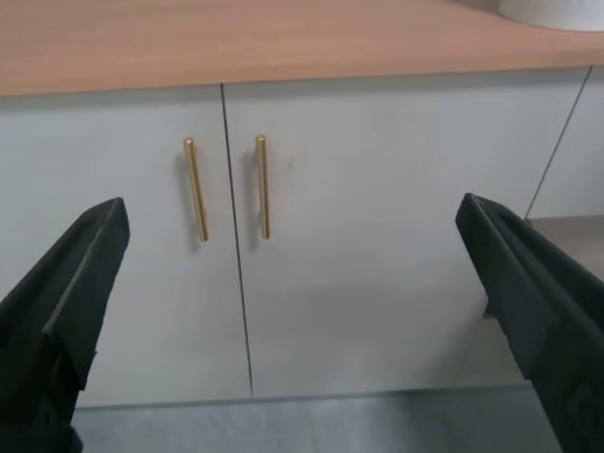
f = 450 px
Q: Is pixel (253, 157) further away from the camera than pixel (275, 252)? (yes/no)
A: no
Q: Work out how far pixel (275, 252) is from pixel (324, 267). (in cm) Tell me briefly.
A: roughly 7.4 cm
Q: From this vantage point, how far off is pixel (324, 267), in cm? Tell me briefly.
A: Estimated at 61.3 cm.
